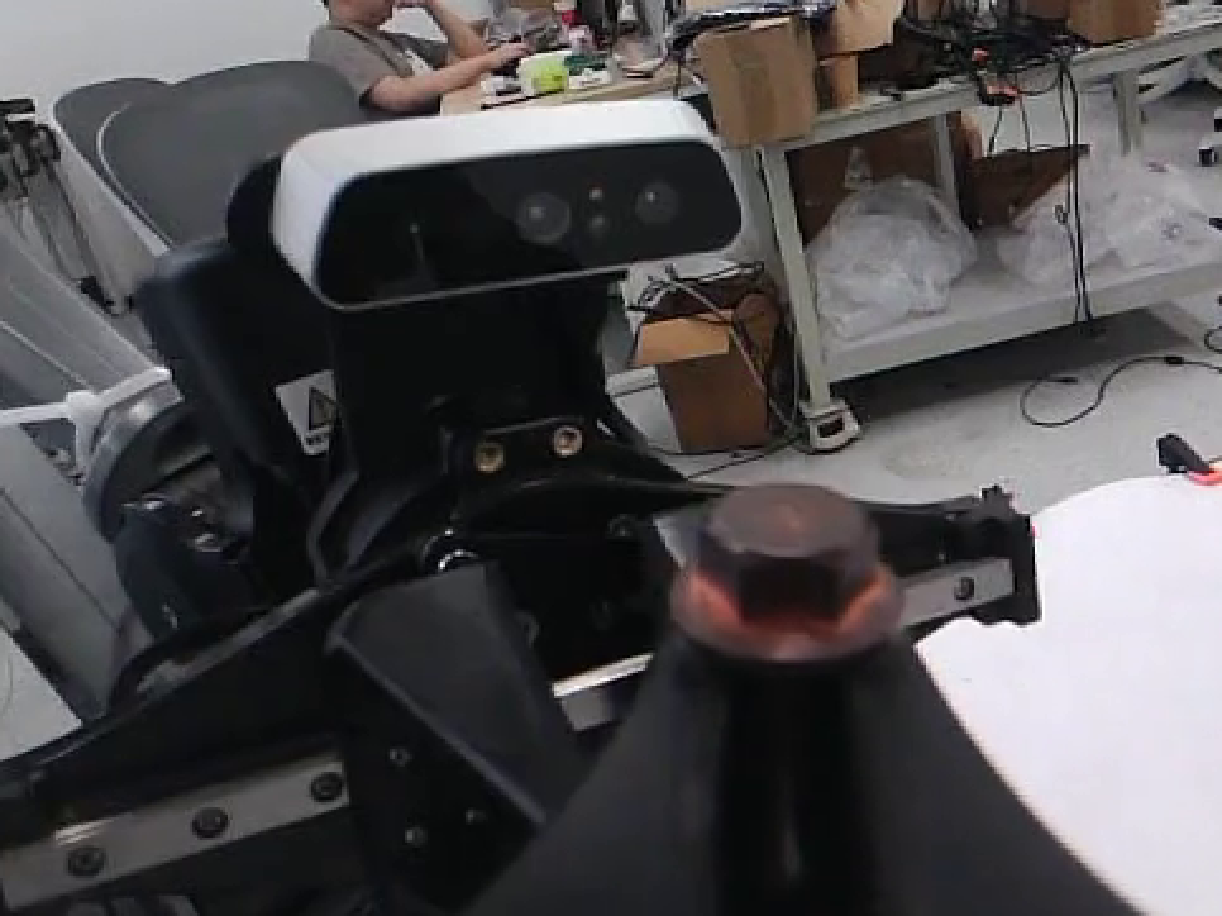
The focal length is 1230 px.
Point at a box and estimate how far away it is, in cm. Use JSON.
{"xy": [760, 61], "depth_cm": 214.0}
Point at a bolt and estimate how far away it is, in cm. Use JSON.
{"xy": [87, 864], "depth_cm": 16.1}
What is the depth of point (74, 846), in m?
0.16
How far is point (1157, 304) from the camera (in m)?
2.90
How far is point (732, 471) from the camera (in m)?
2.52
